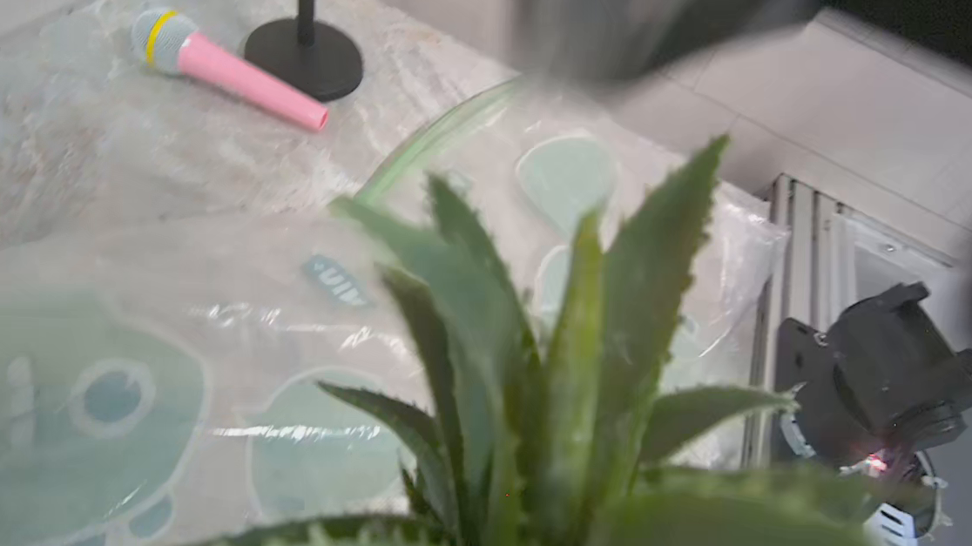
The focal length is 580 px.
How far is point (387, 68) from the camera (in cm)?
62.4
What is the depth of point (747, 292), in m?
0.558
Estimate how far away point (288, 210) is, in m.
0.477
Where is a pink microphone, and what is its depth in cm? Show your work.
Pixel: (172, 46)
Edge pixels: (136, 22), (305, 127)
Apparent span = √((305 - 136)² + (127 - 22)²) = 199 px
True span ≈ 16.8 cm
Depth = focal length × true span / apparent span = 580 × 16.8 / 199 = 49.0 cm
